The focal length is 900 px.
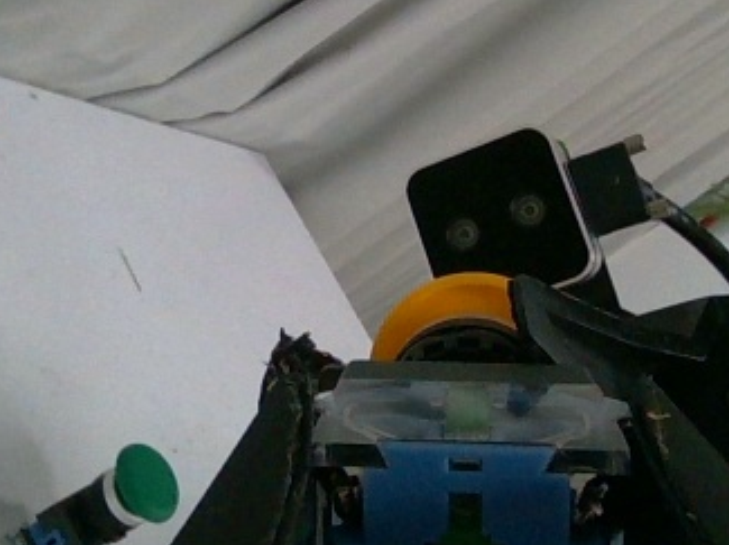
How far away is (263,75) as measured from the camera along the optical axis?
0.79 meters

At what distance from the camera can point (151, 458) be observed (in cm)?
43.2

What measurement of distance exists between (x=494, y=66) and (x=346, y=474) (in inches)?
36.56

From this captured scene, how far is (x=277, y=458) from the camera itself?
8.3cm

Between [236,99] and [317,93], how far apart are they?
0.277ft

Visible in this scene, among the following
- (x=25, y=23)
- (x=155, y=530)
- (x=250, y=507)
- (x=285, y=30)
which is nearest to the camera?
(x=250, y=507)

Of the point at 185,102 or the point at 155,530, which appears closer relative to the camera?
the point at 155,530

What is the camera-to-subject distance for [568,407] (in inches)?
3.66

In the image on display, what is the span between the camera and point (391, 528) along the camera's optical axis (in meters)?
0.09

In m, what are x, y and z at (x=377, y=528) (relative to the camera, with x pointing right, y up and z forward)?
(0.001, -0.024, 0.086)

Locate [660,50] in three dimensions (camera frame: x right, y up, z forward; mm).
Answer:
(363, 272, 1070)

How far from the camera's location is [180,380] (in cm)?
64.0

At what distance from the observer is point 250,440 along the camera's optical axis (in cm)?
8.6

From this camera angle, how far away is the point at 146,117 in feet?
2.62

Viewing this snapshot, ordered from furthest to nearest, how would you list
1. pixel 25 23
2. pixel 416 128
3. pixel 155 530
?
pixel 416 128, pixel 25 23, pixel 155 530

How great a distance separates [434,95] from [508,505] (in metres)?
0.94

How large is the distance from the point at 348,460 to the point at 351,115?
893 millimetres

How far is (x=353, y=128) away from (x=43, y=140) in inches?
16.39

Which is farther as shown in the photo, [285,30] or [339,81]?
[339,81]

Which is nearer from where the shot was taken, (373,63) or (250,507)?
(250,507)

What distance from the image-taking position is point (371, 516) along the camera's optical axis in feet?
0.28

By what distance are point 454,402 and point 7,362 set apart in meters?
0.45

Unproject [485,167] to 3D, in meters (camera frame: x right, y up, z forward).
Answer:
(0.033, 0.029, 0.241)
